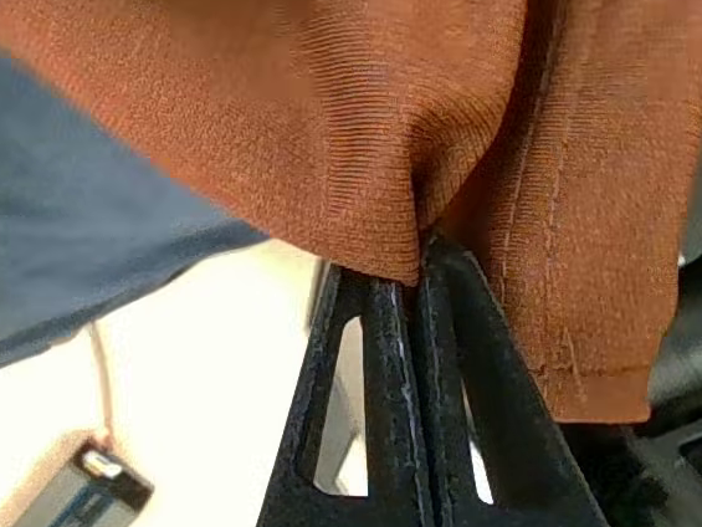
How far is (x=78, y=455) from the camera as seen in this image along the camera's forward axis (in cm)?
97.4

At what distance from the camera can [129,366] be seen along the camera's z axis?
95.4cm

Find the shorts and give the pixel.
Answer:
(305,68)

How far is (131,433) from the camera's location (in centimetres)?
96.4

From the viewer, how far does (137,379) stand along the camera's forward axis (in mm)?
954

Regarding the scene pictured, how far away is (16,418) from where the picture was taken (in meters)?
0.982
